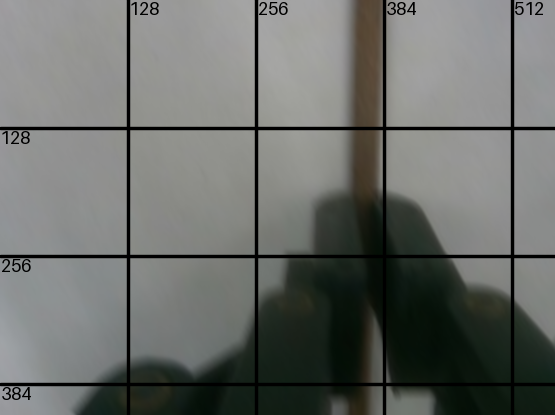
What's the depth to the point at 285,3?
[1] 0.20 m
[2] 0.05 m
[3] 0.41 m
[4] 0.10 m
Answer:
4
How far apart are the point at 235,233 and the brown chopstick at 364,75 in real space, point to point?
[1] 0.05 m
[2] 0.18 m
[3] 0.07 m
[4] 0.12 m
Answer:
1
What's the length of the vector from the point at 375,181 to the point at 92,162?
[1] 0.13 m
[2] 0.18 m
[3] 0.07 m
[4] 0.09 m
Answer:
3
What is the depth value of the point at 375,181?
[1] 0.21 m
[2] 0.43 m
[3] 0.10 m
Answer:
3
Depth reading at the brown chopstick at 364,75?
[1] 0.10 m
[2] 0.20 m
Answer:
1
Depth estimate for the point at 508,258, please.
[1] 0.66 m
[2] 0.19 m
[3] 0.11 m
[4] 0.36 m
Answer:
3
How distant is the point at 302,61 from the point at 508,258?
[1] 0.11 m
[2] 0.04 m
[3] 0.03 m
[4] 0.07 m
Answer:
4
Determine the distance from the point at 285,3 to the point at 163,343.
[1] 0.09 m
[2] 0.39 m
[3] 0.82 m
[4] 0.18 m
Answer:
1
